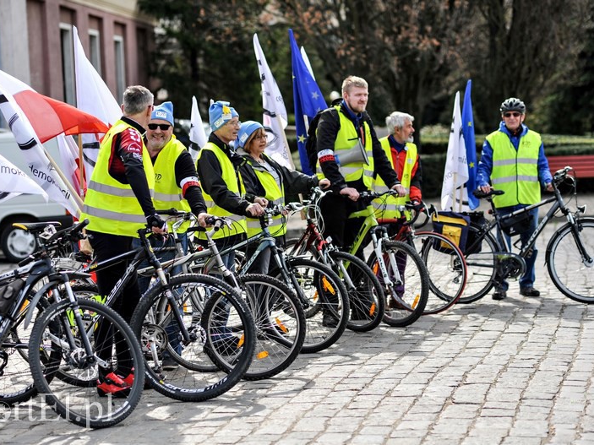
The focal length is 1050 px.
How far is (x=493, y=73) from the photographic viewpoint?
27.9 meters

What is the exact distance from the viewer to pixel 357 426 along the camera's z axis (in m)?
5.63

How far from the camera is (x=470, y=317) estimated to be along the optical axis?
931cm

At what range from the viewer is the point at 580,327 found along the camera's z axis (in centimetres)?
851

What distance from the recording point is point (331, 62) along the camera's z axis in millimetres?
24588

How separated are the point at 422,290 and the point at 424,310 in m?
0.81

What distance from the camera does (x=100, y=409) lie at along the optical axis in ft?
19.6

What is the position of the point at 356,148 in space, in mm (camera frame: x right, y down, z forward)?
(525, -651, 9170)

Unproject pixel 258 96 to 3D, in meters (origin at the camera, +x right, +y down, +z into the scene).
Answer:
(-1.21, -3.91, 32.52)

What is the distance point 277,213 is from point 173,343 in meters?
1.40

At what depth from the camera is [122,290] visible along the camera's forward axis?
6.61m

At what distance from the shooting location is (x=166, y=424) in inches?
231

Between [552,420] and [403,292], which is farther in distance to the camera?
[403,292]

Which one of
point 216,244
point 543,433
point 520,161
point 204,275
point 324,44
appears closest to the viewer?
point 543,433

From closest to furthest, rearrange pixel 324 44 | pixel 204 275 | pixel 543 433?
pixel 543 433
pixel 204 275
pixel 324 44

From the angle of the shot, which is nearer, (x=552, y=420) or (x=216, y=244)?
(x=552, y=420)

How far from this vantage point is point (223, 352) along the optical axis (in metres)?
6.76

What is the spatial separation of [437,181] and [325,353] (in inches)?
616

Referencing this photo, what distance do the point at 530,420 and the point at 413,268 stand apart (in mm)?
3241

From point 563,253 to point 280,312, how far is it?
3.82 metres

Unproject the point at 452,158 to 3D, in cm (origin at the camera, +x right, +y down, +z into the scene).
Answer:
(159, -66, 1075)

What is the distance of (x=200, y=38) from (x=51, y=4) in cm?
616

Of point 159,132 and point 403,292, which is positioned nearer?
point 159,132
